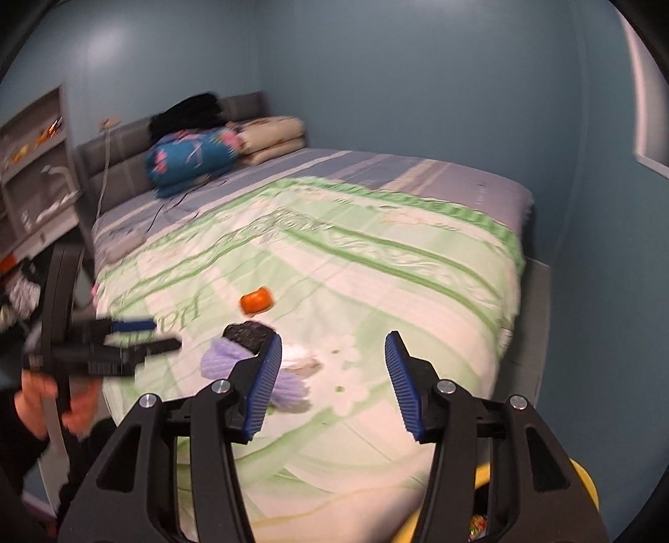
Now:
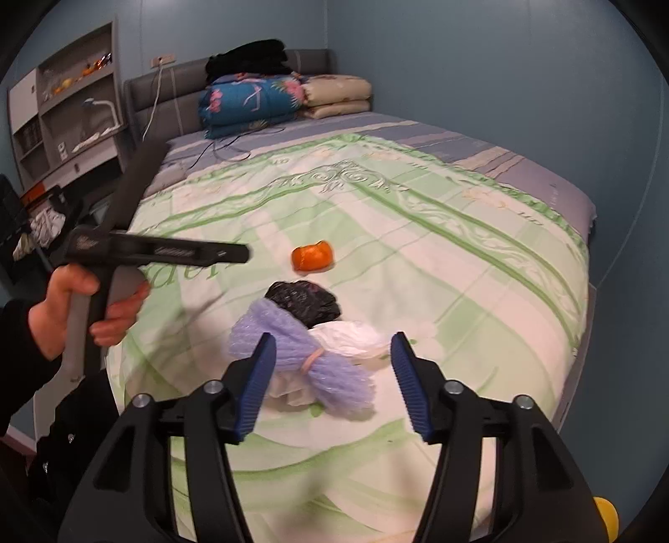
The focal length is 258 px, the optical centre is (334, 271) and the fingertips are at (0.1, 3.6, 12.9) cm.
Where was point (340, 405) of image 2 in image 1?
[283, 402]
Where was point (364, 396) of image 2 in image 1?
[299, 394]
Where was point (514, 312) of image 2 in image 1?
[422, 314]
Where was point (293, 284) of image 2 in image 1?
[241, 324]
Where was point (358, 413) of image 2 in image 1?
[298, 406]
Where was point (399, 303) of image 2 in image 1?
[324, 324]
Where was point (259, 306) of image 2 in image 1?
[216, 342]
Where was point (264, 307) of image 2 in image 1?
[219, 342]
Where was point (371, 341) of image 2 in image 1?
[300, 355]
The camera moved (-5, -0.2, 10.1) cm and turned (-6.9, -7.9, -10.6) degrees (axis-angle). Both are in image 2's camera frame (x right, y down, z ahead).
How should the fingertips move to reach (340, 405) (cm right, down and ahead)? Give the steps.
In image 1: (283, 402)
Lens distortion: too large to triangulate
Estimated depth ≈ 19.4 cm
Right of the camera ≈ 0.6 cm
Down from the camera ≈ 11.2 cm
Offset = (right, down, depth) − fingertips = (0.6, 11.2, 19.4) − (0.1, 3.6, 12.9) = (0.5, 7.6, 6.5) cm
Would closing now pinch that exact spot? no
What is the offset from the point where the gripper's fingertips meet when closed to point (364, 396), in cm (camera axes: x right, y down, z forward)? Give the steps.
In image 1: (299, 394)
Lens distortion: too large to triangulate
Estimated depth ≈ 19.3 cm
Right of the camera ≈ 2.5 cm
Down from the camera ≈ 10.3 cm
Offset = (right, down, depth) − fingertips = (2.5, 10.3, 19.3) − (0.1, 3.6, 12.9) = (2.4, 6.7, 6.4) cm
Would closing now pinch that exact spot? no
